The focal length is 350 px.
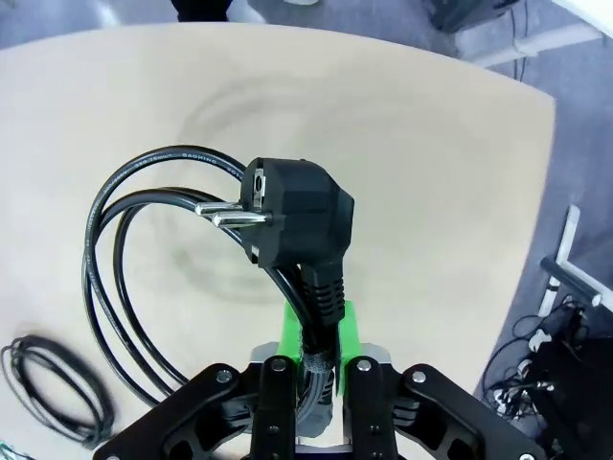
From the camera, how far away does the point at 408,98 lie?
0.687 ft

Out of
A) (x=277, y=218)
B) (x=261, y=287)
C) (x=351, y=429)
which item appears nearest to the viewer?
(x=351, y=429)

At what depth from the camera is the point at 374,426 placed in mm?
77

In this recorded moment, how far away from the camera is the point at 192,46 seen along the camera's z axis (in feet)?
0.648

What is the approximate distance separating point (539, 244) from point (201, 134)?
1.389 metres

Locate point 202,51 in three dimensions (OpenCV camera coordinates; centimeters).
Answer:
(-7.0, -12.4, 19.9)

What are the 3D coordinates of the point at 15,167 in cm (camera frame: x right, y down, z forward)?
(-25.7, -6.3, 22.1)

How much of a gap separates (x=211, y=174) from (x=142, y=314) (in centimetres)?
13.4

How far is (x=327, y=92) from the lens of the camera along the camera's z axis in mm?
209

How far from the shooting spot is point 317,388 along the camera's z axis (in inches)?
5.43

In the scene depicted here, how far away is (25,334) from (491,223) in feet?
1.525

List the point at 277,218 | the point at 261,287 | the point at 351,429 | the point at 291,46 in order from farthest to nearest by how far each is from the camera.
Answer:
the point at 261,287, the point at 291,46, the point at 277,218, the point at 351,429

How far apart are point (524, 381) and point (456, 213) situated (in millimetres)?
1510

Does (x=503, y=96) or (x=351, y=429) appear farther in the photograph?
(x=503, y=96)

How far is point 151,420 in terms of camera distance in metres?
0.078

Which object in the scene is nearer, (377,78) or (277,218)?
(277,218)

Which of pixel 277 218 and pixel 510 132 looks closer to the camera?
pixel 277 218

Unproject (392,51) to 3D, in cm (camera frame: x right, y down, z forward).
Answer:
(5.5, -12.3, 20.0)

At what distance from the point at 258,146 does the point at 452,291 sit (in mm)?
182

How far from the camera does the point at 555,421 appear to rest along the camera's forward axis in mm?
1002

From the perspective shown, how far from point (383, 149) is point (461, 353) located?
7.41 inches

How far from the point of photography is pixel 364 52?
20.0 cm

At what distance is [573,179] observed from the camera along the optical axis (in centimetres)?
108.8
